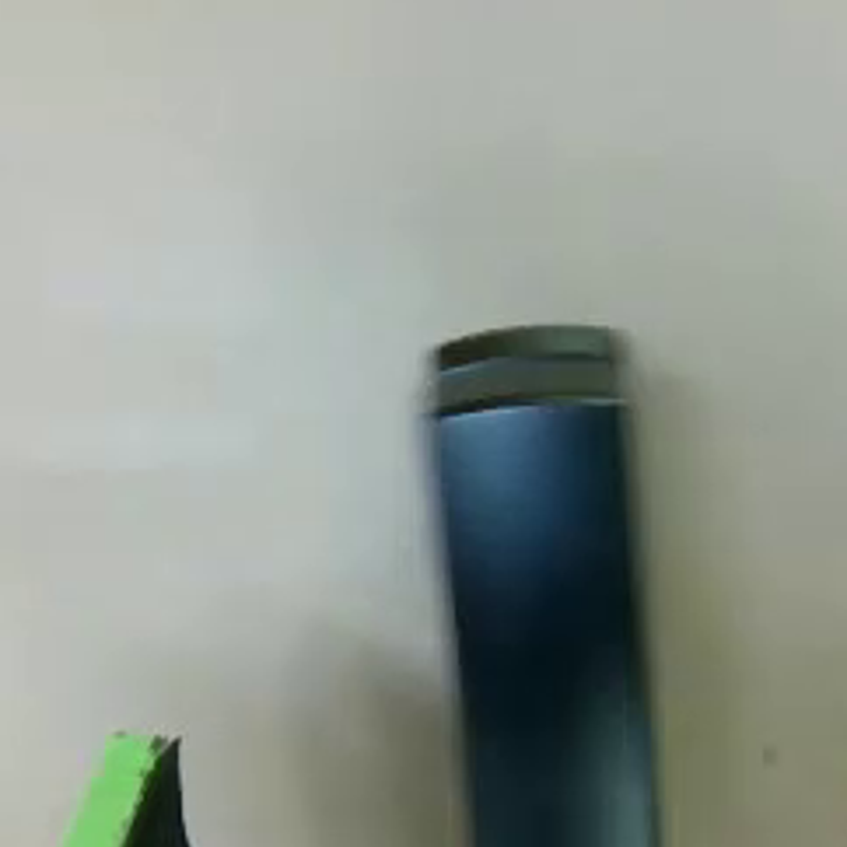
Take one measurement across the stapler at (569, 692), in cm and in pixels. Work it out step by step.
Real span ~ 2.7 cm
Endpoints: (458, 703), (650, 685)
Apparent span = sqrt((650 - 458)**2 + (703 - 685)**2) = 193 px
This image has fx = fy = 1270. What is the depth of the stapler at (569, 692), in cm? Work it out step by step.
Depth = focal length * real span / apparent span = 1270 * 2.7 / 193 = 17.8 cm
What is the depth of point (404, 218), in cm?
22.1
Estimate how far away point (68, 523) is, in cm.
22.6
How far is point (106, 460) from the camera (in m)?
0.23
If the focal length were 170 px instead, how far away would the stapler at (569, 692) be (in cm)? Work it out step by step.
Depth = focal length * real span / apparent span = 170 * 2.7 / 193 = 2.4 cm
